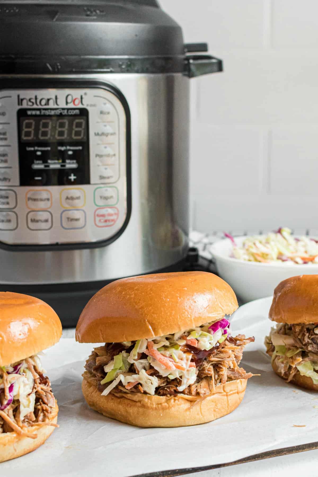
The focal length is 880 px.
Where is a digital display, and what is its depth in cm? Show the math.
Position in the image: (53, 128)
Edge pixels: (20, 129), (87, 128)
Span in pixels = √((87 − 20)² + (129 − 128)²) = 67 px
Physical span ≈ 5.4 cm
Distance = focal length × physical span / span in pixels = 880 × 5.4 / 67 = 70.9 cm
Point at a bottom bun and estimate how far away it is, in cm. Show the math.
Position in the image: (166, 406)
Edge pixels: (90, 406), (240, 401)
Span in pixels = √((240 − 90)² + (406 − 401)²) = 150 px
Physical span ≈ 10.4 cm
Distance = focal length × physical span / span in pixels = 880 × 10.4 / 150 = 61.0 cm
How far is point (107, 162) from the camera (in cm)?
73.2
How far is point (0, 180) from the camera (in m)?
0.72
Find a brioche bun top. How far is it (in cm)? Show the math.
Position in the image: (154, 305)
Edge pixels: (78, 321), (233, 291)
Span in pixels = √((233 − 78)² + (321 − 291)²) = 158 px
Physical span ≈ 10.9 cm
Distance = focal length × physical span / span in pixels = 880 × 10.9 / 158 = 60.7 cm
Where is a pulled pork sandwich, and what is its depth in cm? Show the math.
Position in the image: (163, 350)
Edge pixels: (77, 340), (240, 356)
Span in pixels = √((240 − 77)² + (356 − 340)²) = 164 px
Physical span ≈ 11.4 cm
Distance = focal length × physical span / span in pixels = 880 × 11.4 / 164 = 61.2 cm
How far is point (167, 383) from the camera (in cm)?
61.7
